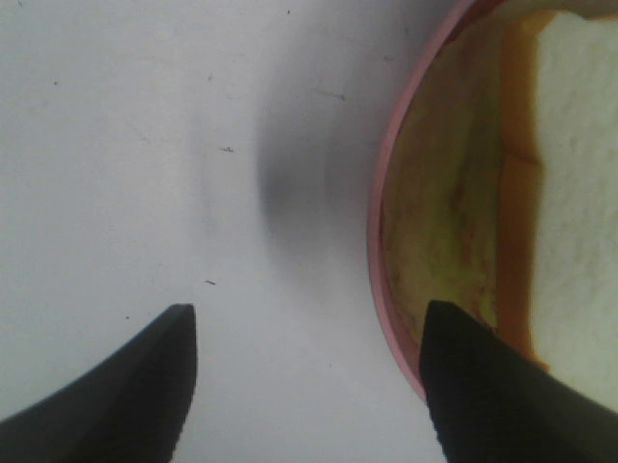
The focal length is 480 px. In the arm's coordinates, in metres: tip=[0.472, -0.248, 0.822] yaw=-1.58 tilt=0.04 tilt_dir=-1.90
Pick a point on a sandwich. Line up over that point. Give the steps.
Sandwich: at (580, 174)
Where the gripper would land: (299, 230)
Error right in the picture ≈ 0.071 m
Error up in the picture ≈ 0.038 m
Picture right, in the arm's axes = (cos(yaw), sin(yaw)) = (cos(-1.58), sin(-1.58)) = (-0.009, -1.000)
Picture up, in the arm's axes = (-sin(yaw), cos(yaw)) = (1.000, -0.009)
Move = error right × picture right + error up × picture up = 0.071 × (-0.009, -1.000) + 0.038 × (1.000, -0.009) = (0.037, -0.071) m
Goal = tip + move = (0.472, -0.248) + (0.037, -0.071) = (0.509, -0.319) m
Distance to move = √(0.037² + (-0.071)²) = 0.080 m
Lined up before the move (within 0.02 m)? 0.080 ≥ 0.02, so no
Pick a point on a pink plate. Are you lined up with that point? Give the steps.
Pink plate: at (384, 194)
Where the gripper would land: (299, 230)
Error right in the picture ≈ 0.029 m
Error up in the picture ≈ 0.019 m
Picture right, in the arm's axes = (cos(yaw), sin(yaw)) = (cos(-1.58), sin(-1.58)) = (-0.009, -1.000)
Picture up, in the arm's axes = (-sin(yaw), cos(yaw)) = (1.000, -0.009)
Move = error right × picture right + error up × picture up = 0.029 × (-0.009, -1.000) + 0.019 × (1.000, -0.009) = (0.019, -0.029) m
Goal = tip + move = (0.472, -0.248) + (0.019, -0.029) = (0.491, -0.277) m
Distance to move = √(0.019² + (-0.029)²) = 0.035 m
Lined up (within 0.02 m)? 0.035 ≥ 0.02, so no
